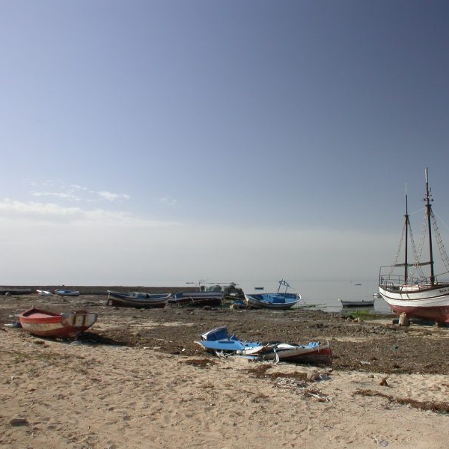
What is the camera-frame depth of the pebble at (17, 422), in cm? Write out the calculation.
Edge pixels: (9, 422), (28, 421)
True size parallel to the image plane ≈ 22.2 cm
Size in the image = √((28 − 9)² + (422 − 421)²) = 19 px
Focal length ≈ 660 px
Depth = focal length × true size / size in the image = 660 × 22.2 / 19 = 771.2 cm
